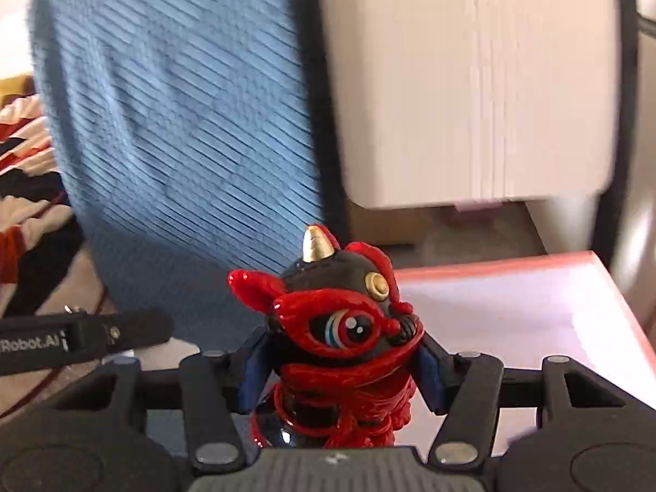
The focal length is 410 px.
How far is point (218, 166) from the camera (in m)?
0.43
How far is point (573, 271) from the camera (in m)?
0.40
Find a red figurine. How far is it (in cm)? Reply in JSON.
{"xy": [341, 329], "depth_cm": 10.9}
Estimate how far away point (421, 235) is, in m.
1.26
